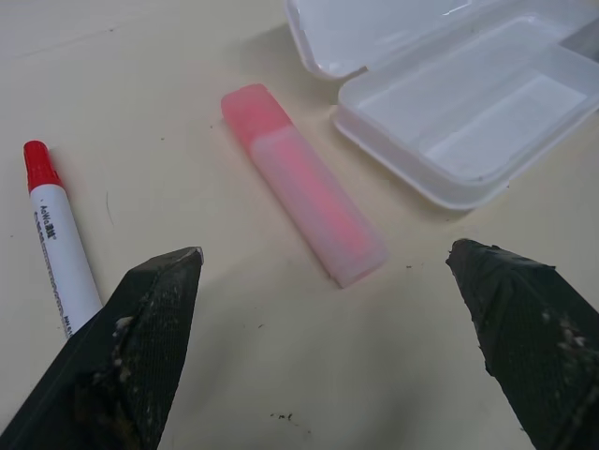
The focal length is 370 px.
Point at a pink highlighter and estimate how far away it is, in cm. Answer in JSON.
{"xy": [340, 234], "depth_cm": 15.3}
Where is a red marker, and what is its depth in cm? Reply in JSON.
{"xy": [76, 292], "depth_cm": 12.8}
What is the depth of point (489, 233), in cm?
16.3
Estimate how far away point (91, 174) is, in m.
0.170
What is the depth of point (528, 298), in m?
0.069
